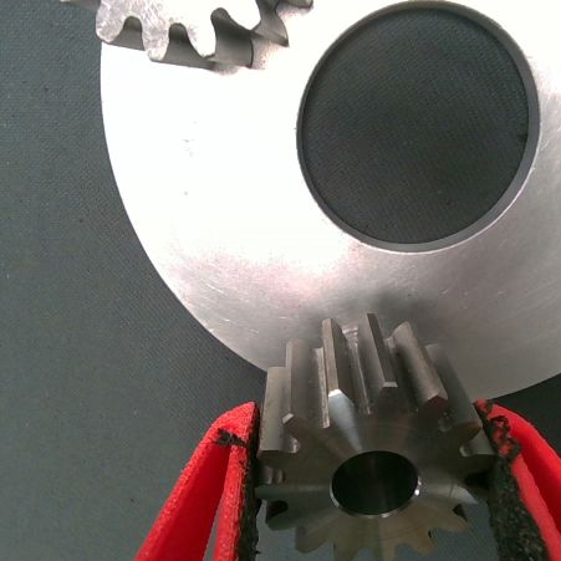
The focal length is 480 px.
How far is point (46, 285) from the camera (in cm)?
13.5
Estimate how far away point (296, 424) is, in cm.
7.7
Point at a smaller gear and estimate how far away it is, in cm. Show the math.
Position in the image: (371, 464)
Edge pixels: (262, 434), (489, 445)
Span in the image = sqrt((489 - 262)^2 + (445 - 434)^2) = 227 px
Physical span: about 3.9 cm
Distance from the camera = focal length * physical span / span in the image = 480 * 3.9 / 227 = 8.2 cm
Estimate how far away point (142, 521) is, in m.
0.166
